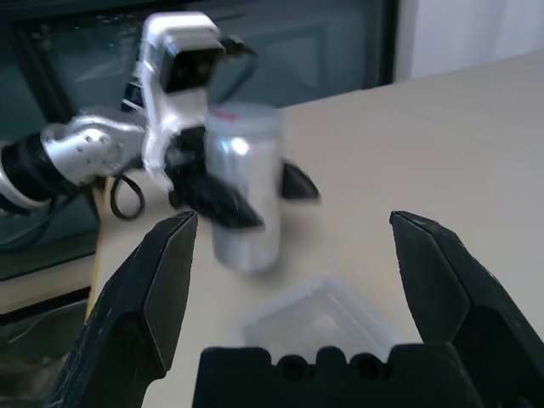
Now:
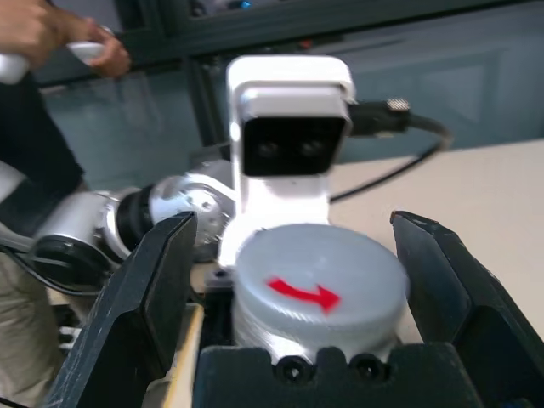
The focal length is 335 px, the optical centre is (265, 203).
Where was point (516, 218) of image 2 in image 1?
[342, 145]
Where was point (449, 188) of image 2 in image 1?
[294, 132]
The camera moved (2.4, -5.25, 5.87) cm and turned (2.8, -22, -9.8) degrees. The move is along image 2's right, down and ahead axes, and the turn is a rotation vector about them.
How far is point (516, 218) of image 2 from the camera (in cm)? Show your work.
Match in image 1: (342, 145)
Lens distortion: small
Corrected for the turn = (342, 145) rotated by (-2.8, 22, 9.8) degrees = (507, 181)
Parallax in y = 181 - 218 = -37 px
Pixels from centre = 181 - 203 = -22 px
Depth = (focal length * move down - pixels from centre * move ahead) / parallax = (335 * (-5.25) - (-22) * 5.87) / (-37) = (-1758.75 - (-129.14)) / (-37) = -1629.61 / (-37) = 44.0 cm
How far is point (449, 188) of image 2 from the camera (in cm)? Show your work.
Match in image 1: (294, 132)
Lens distortion: small
Corrected for the turn = (294, 132) rotated by (-2.8, 22, 9.8) degrees = (446, 160)
Parallax in y = 160 - 188 = -28 px
Pixels from centre = 160 - 203 = -43 px
Depth = (focal length * move down - pixels from centre * move ahead) / parallax = (335 * (-5.25) - (-43) * 5.87) / (-28) = (-1758.75 - (-252.41)) / (-28) = -1506.34 / (-28) = 53.8 cm
